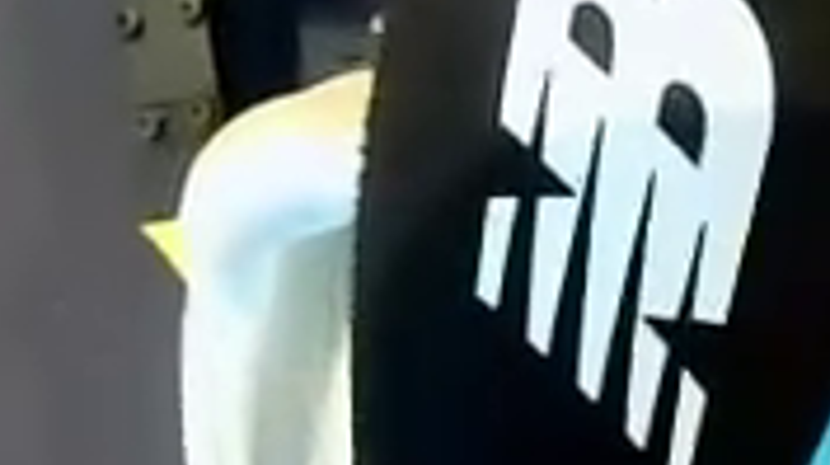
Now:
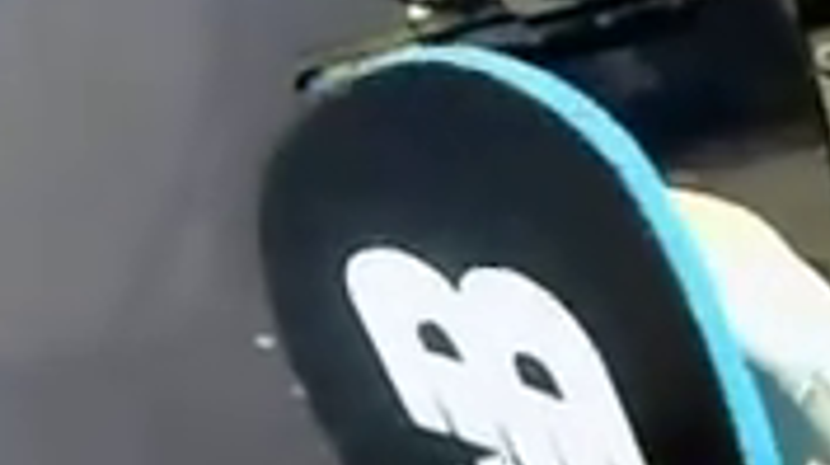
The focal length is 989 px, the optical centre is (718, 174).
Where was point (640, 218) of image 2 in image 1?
moved
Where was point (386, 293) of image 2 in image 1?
moved
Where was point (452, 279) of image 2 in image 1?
moved
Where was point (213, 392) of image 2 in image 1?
out of view
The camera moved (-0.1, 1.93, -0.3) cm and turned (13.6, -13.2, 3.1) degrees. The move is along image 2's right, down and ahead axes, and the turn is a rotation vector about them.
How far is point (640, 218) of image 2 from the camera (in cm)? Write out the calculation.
Match in image 1: it moved, so can't triangulate
Estimated depth: about 9.6 cm
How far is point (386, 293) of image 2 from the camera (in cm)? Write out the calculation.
Match in image 1: it moved, so can't triangulate
Estimated depth: about 10.9 cm
